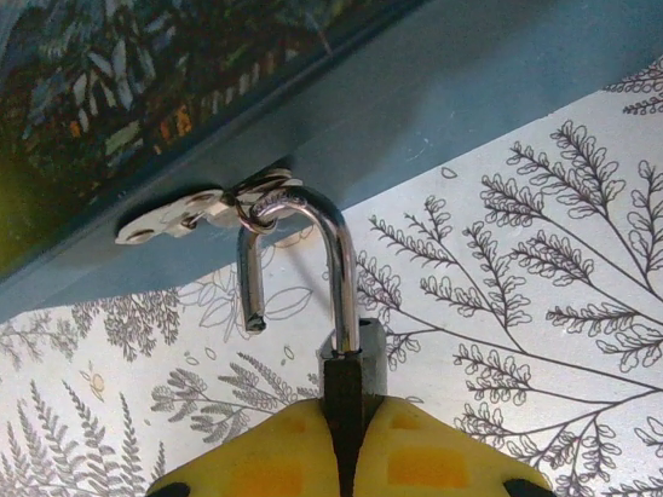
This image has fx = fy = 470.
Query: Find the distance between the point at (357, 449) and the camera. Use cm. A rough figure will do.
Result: 8 cm, roughly.
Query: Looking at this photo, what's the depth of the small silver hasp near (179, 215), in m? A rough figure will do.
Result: Around 0.08 m.
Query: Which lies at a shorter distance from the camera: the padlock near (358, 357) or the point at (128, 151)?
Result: The point at (128, 151) sits closer.
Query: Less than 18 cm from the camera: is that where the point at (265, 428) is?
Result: Yes
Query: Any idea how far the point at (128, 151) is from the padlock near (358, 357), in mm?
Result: Straight line: 51 mm.
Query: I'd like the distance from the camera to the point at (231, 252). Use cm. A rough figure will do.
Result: The depth is 14 cm.
